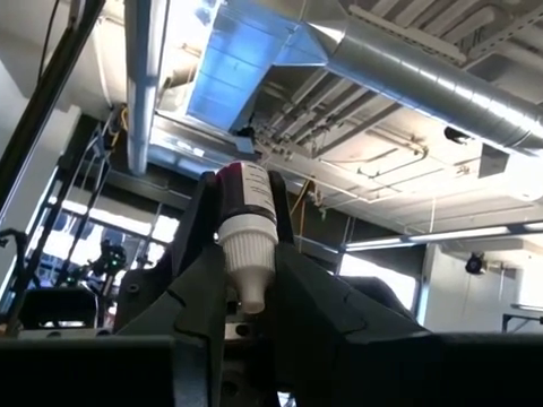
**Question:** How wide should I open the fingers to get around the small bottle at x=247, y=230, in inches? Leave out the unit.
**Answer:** 0.7

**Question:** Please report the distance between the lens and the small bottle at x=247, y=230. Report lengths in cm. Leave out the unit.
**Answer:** 10.3

